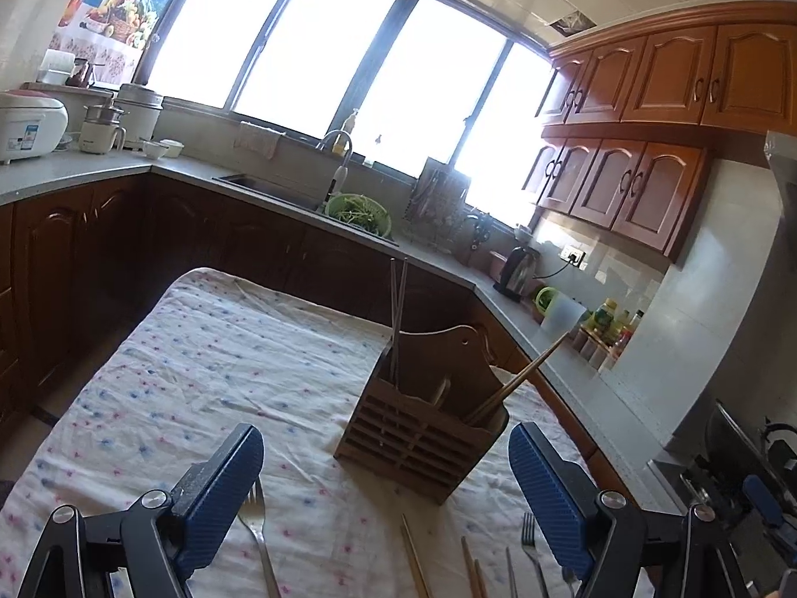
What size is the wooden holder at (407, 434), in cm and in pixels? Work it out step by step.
True size ≈ 19.1 cm
Edge pixels: (400, 482), (472, 328)
Apparent size = sqrt((472 - 400)^2 + (482 - 328)^2) = 170 px
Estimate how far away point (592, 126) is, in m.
1.19
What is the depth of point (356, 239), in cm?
132.6
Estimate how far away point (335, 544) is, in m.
0.28
